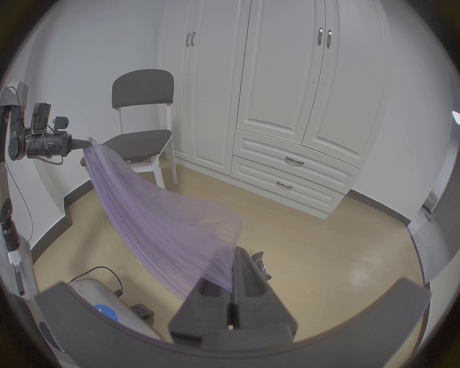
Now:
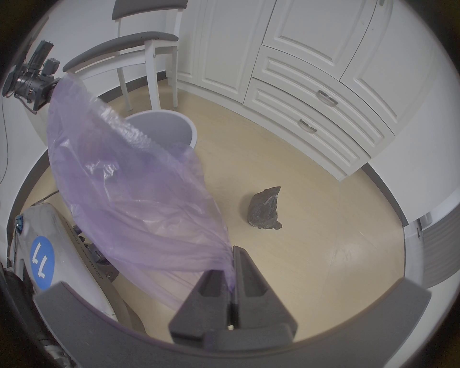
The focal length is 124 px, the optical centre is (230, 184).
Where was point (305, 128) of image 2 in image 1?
[283, 187]
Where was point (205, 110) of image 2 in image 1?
[200, 184]
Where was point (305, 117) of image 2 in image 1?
[280, 179]
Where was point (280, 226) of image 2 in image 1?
[270, 277]
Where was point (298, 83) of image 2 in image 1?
[269, 155]
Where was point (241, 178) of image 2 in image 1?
[237, 243]
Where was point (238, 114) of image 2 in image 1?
[227, 183]
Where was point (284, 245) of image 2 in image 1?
[279, 289]
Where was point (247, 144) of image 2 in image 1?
[238, 211]
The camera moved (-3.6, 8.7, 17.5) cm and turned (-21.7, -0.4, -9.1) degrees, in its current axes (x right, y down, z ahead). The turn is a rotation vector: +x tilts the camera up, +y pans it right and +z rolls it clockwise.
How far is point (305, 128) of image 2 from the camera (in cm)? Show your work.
Same point in image 1: (283, 187)
Lens distortion: too large to triangulate
Estimated depth ≈ 58.2 cm
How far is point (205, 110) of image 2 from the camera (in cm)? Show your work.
Same point in image 1: (200, 184)
Lens distortion: too large to triangulate
Estimated depth ≈ 72.8 cm
